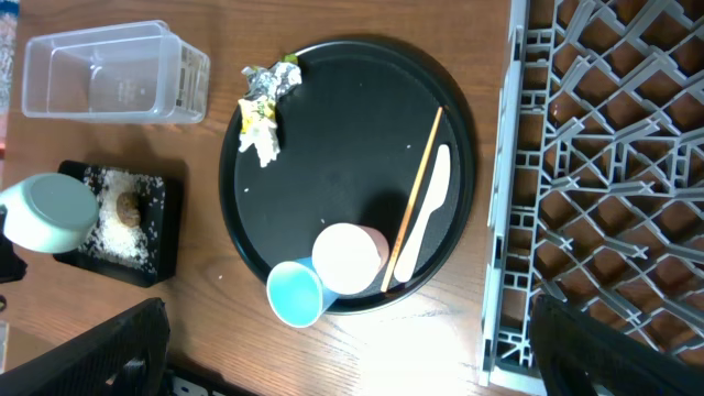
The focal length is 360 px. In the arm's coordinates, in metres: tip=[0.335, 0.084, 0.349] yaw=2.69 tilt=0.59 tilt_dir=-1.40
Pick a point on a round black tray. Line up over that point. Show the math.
Round black tray: pixel (355, 116)
Going straight down, the gripper lands at: (457, 238)
Offset right in the image ≈ -0.130 m
Offset up in the image ≈ 0.157 m
Image right, in the arm's axes = (cos(yaw), sin(yaw)) = (cos(2.69), sin(2.69)) = (-0.900, 0.436)
Image up, in the arm's axes = (-sin(yaw), cos(yaw)) = (-0.436, -0.900)
Move = offset right · image right + offset up · image up = -0.130 · (-0.900, 0.436) + 0.157 · (-0.436, -0.900) = (0.049, -0.198) m
Target = tip + move = (0.335, 0.084) + (0.049, -0.198) = (0.384, -0.114) m
Length of the move = √(0.049² + (-0.198)²) = 0.204 m
Lined up to begin with (within 0.02 m)? 0.204 ≥ 0.02, so no
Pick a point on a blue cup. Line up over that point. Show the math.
Blue cup: pixel (301, 298)
Going straight down, the gripper lands at: (457, 238)
Offset right in the image ≈ -0.173 m
Offset up in the image ≈ -0.074 m
Image right, in the arm's axes = (cos(yaw), sin(yaw)) = (cos(2.69), sin(2.69)) = (-0.900, 0.436)
Image up, in the arm's axes = (-sin(yaw), cos(yaw)) = (-0.436, -0.900)
Move = offset right · image right + offset up · image up = -0.173 · (-0.900, 0.436) + (-0.074) · (-0.436, -0.900) = (0.188, -0.009) m
Target = tip + move = (0.335, 0.084) + (0.188, -0.009) = (0.523, 0.075) m
Length of the move = √(0.188² + (-0.009)²) = 0.188 m
Lined up to begin with (within 0.02 m)? 0.188 ≥ 0.02, so no
